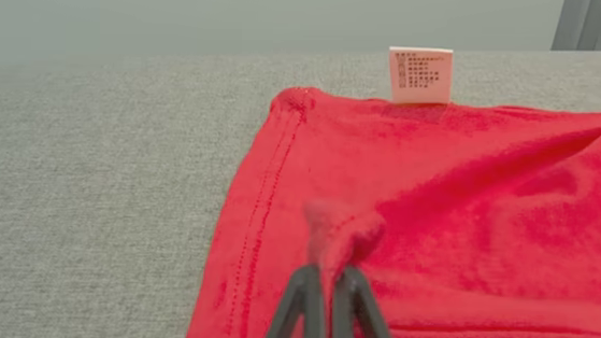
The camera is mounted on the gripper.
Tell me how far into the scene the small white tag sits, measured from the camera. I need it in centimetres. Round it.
22 centimeters
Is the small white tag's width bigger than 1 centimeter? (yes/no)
yes
